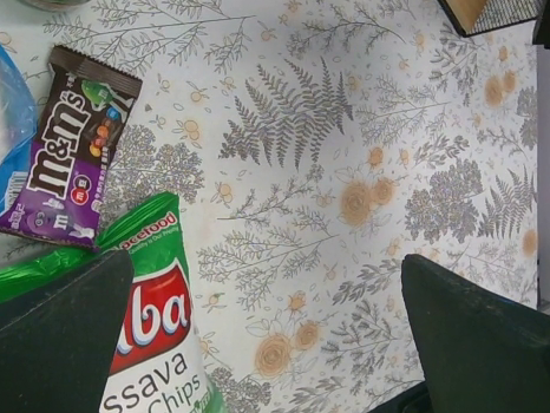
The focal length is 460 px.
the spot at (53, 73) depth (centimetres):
30.3
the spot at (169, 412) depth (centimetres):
28.5
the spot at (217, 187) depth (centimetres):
38.8
